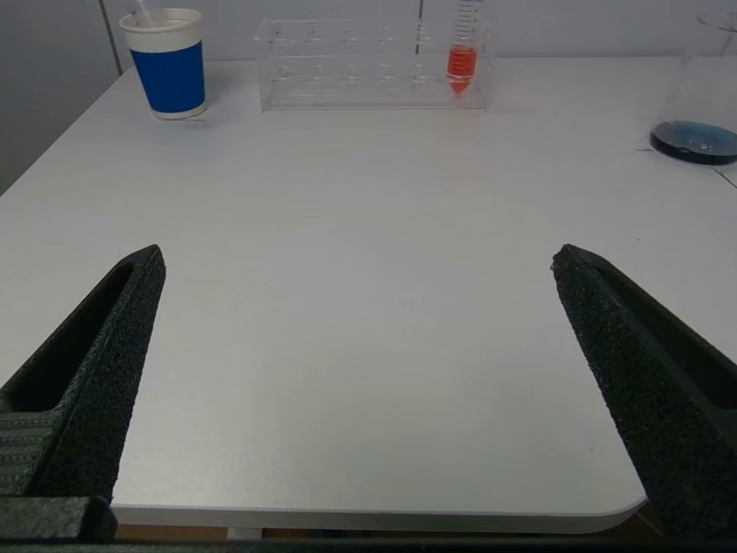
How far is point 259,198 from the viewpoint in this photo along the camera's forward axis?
1.272 feet

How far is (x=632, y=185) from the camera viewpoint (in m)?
0.415

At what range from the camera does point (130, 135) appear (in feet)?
1.546

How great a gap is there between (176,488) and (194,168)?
291 mm

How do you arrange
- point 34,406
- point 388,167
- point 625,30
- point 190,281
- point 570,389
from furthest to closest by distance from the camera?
point 625,30, point 388,167, point 190,281, point 570,389, point 34,406

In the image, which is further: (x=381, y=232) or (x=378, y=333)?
(x=381, y=232)

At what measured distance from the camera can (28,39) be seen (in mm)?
649

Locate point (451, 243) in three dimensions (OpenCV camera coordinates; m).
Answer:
(0.057, -0.023, 0.351)

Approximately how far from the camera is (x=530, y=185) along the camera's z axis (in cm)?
41.2

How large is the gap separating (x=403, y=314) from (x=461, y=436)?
8.3 centimetres

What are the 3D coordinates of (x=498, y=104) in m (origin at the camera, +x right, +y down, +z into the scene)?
(0.136, -0.181, 0.533)

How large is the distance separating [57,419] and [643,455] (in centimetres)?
9.6

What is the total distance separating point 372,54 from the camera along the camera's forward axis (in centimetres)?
54.2

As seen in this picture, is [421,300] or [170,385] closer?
[170,385]

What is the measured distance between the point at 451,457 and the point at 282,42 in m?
0.495

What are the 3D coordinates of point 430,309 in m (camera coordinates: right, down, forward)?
(0.036, 0.019, 0.301)

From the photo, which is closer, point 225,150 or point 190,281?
point 190,281

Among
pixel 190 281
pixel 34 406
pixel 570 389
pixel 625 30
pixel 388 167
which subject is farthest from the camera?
pixel 625 30

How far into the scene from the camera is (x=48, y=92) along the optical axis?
27.60 inches

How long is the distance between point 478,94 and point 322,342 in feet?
1.202

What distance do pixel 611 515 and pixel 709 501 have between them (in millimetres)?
163

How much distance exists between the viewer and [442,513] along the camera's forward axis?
0.211 meters

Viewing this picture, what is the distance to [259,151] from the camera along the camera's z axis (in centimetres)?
44.6
